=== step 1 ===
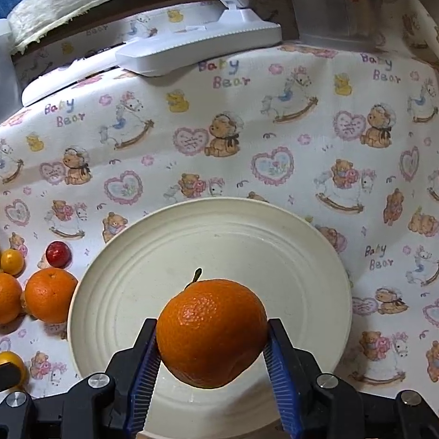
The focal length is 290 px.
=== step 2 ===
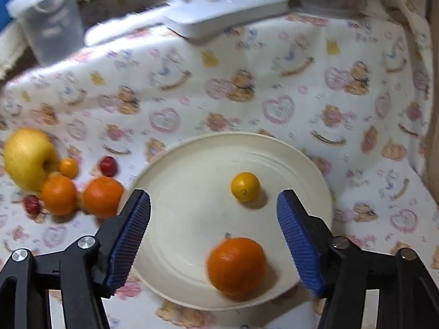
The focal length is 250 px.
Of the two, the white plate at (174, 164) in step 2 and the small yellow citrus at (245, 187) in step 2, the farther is the white plate.
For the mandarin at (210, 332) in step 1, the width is 44 mm.
